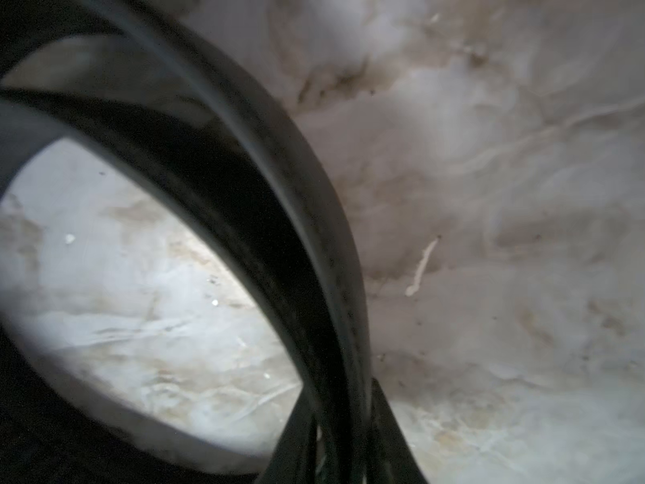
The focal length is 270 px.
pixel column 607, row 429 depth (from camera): 86 mm
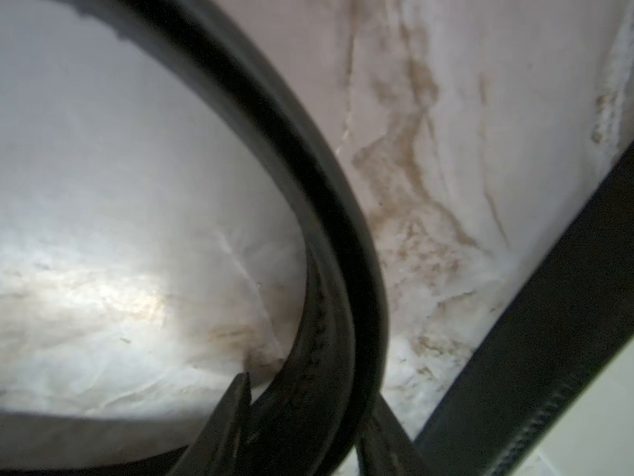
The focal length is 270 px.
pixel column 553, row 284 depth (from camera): 113 mm
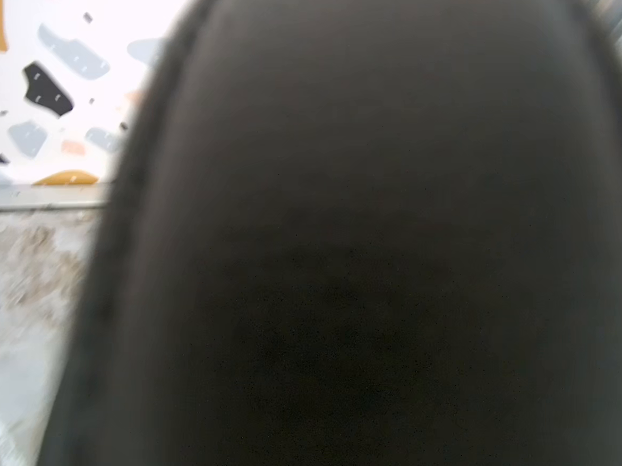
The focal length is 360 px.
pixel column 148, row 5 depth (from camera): 236 mm
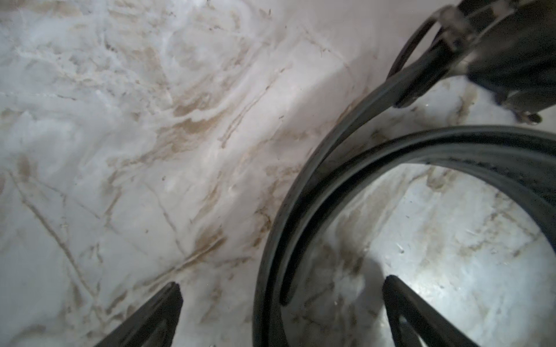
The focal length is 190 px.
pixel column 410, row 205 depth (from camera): 97 mm
